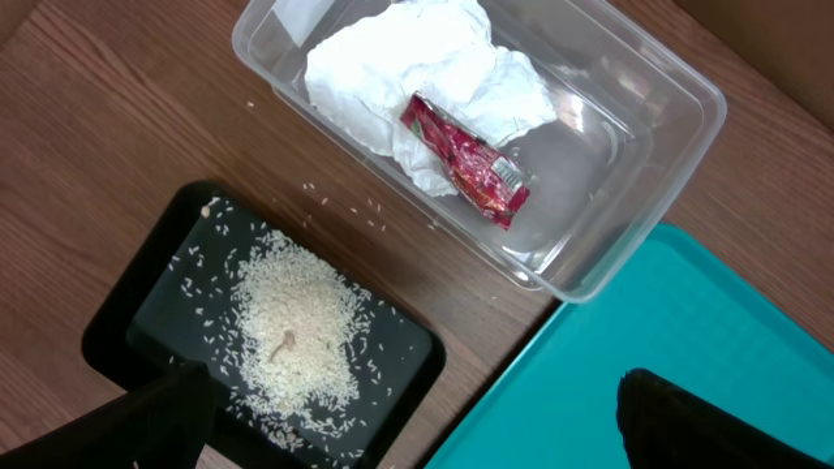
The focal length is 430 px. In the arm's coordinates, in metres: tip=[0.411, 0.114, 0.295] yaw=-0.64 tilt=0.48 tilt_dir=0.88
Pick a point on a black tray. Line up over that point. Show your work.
Black tray: pixel (146, 331)
Where the gripper would land: (409, 279)
Error right in the picture ≈ -0.244 m
Error up in the picture ≈ -0.052 m
Picture right, in the arm's axes = (cos(yaw), sin(yaw)) = (cos(-0.64), sin(-0.64)) = (0.802, -0.597)
Picture up, in the arm's axes = (-sin(yaw), cos(yaw)) = (0.597, 0.802)
Move = error right × picture right + error up × picture up = -0.244 × (0.802, -0.597) + (-0.052) × (0.597, 0.802) = (-0.227, 0.104) m
Target = tip + move = (0.411, 0.114) + (-0.227, 0.104) = (0.184, 0.218) m
Length of the move = √((-0.227)² + 0.104²) = 0.250 m
Lined up to begin with (within 0.02 m)? 0.250 ≥ 0.02, so no
